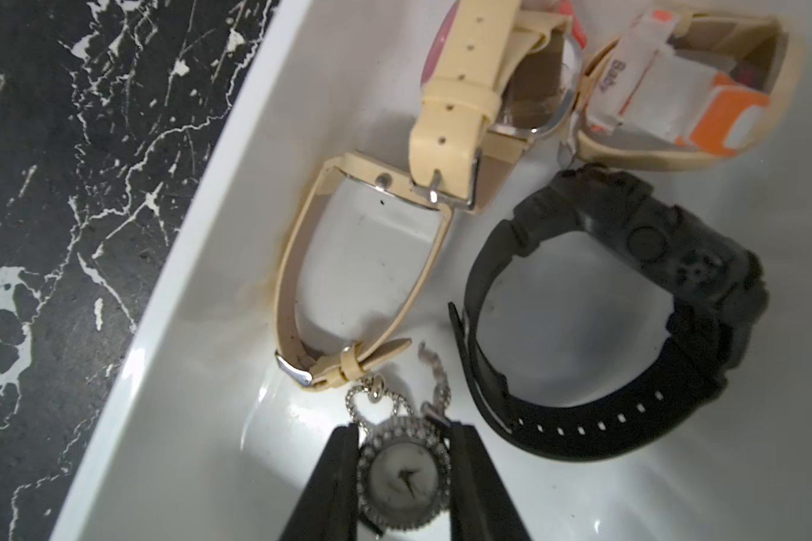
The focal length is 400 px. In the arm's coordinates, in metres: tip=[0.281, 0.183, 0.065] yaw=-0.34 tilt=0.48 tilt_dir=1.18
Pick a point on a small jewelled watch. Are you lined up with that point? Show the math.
Small jewelled watch: at (402, 480)
Spot straight below the gripper: (430, 447)
Gap right in the picture ~ -0.007 m
Gap up in the picture ~ -0.001 m
Picture right, in the arm's axes = (cos(yaw), sin(yaw)) = (cos(-0.34), sin(-0.34)) = (0.943, -0.333)
Picture up, in the arm's axes = (-sin(yaw), cos(yaw)) = (0.333, 0.943)
Move = gap right * picture right + gap up * picture up = -0.007 * (0.943, -0.333) + (-0.001) * (0.333, 0.943) = (-0.007, 0.001) m
New position = tip + move = (0.281, 0.183) + (-0.007, 0.001) = (0.274, 0.184) m
Length of the move = sqrt((-0.007)**2 + 0.001**2) = 0.007 m
Lined up (within 0.02 m)? 0.007 < 0.02, so yes
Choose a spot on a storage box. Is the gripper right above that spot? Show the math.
Storage box: at (222, 250)
Spot straight below the gripper: (430, 447)
Gap right in the picture ~ -0.048 m
Gap up in the picture ~ 0.042 m
Picture right, in the arm's axes = (cos(yaw), sin(yaw)) = (cos(-0.34), sin(-0.34)) = (0.943, -0.333)
Picture up, in the arm's axes = (-sin(yaw), cos(yaw)) = (0.333, 0.943)
Move = gap right * picture right + gap up * picture up = -0.048 * (0.943, -0.333) + 0.042 * (0.333, 0.943) = (-0.031, 0.056) m
New position = tip + move = (0.281, 0.183) + (-0.031, 0.056) = (0.250, 0.239) m
Length of the move = sqrt((-0.031)**2 + 0.056**2) = 0.064 m
Lined up (within 0.02 m)? 0.064 >= 0.02, so no
